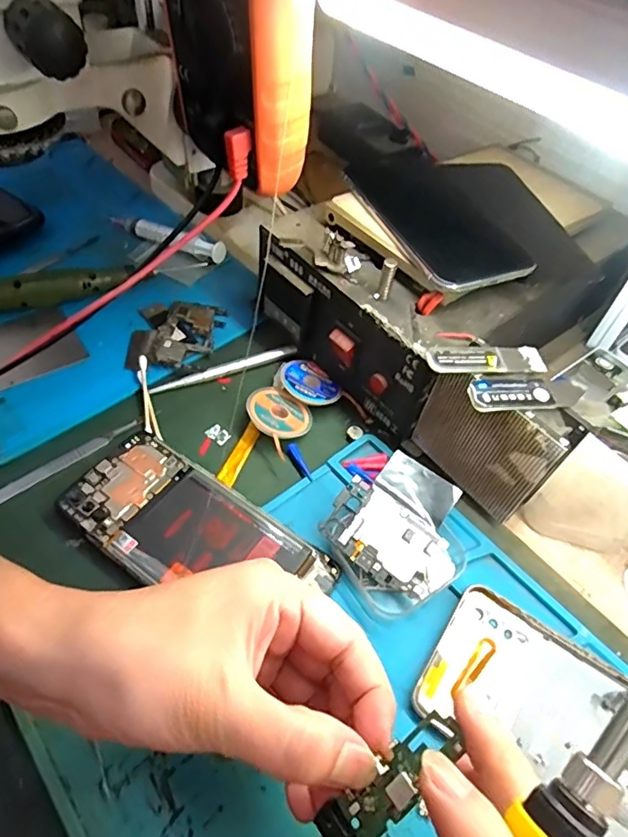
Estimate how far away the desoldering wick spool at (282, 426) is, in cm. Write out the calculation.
Edges: (251, 393), (301, 437)
Physical size parallel to the image plane ≈ 4.5 cm
Size in the image = √((301 − 251)² + (437 − 393)²) = 67 px
Focal length ≈ 520 px
Depth = focal length × physical size / size in the image = 520 × 4.5 / 67 = 34.9 cm
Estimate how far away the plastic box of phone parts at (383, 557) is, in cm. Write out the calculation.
Edges: (333, 504), (452, 580)
Physical size parallel to the image plane ≈ 8.1 cm
Size in the image = √((452 − 333)² + (580 − 504)²) = 141 px
Depth = focal length × physical size / size in the image = 520 × 8.1 / 141 = 29.9 cm
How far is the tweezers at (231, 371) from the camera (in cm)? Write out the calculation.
Edges: (150, 392), (296, 349)
Physical size parallel to the image plane ≈ 11.3 cm
Size in the image = √((296 − 150)² + (392 − 349)²) = 152 px
Depth = focal length × physical size / size in the image = 520 × 11.3 / 152 = 38.7 cm
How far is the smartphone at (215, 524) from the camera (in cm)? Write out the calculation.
Edges: (118, 449), (327, 594)
Physical size parallel to the image plane ≈ 14.6 cm
Size in the image = √((327 − 118)² + (594 − 449)²) = 254 px
Depth = focal length × physical size / size in the image = 520 × 14.6 / 254 = 29.9 cm
